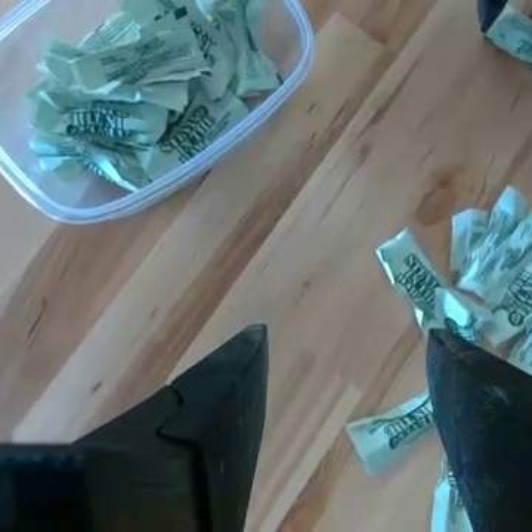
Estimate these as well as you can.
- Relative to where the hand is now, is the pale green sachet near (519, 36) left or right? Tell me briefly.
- Right, judging by the image.
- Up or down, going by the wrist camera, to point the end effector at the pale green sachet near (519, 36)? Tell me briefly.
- Up in the wrist-cam view.
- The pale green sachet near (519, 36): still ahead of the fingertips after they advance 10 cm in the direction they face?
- Yep.
